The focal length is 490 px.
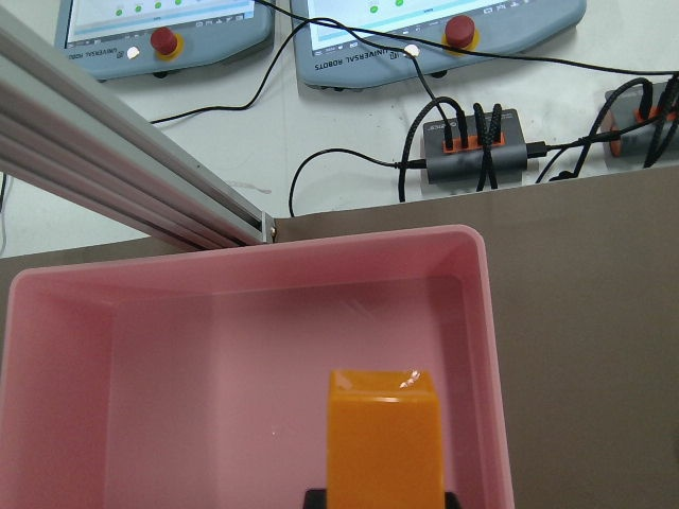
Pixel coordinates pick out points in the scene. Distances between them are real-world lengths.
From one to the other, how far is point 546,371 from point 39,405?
1.193ft

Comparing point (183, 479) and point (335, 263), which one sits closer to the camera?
point (335, 263)

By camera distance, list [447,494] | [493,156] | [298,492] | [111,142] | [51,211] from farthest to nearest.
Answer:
[51,211], [493,156], [298,492], [111,142], [447,494]

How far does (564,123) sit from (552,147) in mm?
49

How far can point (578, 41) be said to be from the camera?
0.509m

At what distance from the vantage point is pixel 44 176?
245mm

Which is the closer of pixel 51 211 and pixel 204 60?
pixel 204 60

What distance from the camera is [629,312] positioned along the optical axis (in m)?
0.344

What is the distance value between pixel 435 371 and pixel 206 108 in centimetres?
42.4

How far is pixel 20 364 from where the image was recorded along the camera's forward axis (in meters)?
0.342

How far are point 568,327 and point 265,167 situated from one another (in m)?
0.359

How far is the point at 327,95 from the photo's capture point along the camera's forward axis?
0.562 m

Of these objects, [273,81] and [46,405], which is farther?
[273,81]

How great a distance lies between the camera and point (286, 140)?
56.2 cm

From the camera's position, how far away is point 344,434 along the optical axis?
133mm

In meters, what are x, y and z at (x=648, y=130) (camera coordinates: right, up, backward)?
(0.276, 0.109, -0.438)

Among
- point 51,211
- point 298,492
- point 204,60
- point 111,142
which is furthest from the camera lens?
point 51,211

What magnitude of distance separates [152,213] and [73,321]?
0.500 feet

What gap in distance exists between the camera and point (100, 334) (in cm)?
41.5

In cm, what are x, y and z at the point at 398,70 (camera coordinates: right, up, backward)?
(6.0, 19.1, -51.2)

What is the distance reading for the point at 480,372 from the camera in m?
0.321

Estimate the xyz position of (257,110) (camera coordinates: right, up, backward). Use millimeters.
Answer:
(-99, 168, -580)

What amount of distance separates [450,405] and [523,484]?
0.226 feet
